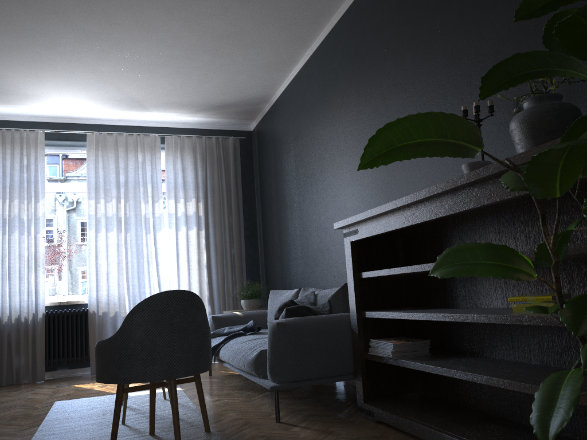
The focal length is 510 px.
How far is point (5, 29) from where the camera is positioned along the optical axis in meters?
4.07

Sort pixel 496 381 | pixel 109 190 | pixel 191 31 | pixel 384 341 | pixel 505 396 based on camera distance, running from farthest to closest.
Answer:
pixel 109 190 → pixel 191 31 → pixel 384 341 → pixel 505 396 → pixel 496 381

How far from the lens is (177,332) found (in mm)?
2639

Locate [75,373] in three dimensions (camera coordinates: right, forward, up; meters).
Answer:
(-2.43, 5.69, -1.63)

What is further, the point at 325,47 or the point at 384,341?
the point at 325,47

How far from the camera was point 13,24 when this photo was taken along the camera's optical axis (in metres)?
4.00

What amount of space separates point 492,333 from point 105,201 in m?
4.69

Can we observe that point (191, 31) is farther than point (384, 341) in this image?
Yes

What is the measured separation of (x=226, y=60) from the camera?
4.86m

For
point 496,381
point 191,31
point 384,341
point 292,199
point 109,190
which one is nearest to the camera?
point 496,381

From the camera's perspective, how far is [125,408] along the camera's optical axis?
3.24 meters

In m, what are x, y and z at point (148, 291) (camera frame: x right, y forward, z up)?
(-1.67, 5.88, -0.74)

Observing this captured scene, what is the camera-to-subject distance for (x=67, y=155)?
20.4 feet

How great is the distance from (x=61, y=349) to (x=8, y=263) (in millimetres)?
1084

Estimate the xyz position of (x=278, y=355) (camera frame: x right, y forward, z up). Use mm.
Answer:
(-91, 3032, -760)

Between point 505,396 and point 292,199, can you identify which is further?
point 292,199

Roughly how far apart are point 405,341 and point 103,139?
4564 millimetres

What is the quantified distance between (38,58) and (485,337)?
4355 millimetres

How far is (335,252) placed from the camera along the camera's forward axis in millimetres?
4343

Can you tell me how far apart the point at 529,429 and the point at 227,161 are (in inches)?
195

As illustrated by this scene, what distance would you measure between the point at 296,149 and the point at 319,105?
70 centimetres

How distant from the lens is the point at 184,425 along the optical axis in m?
3.08

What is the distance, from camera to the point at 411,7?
3.17 metres
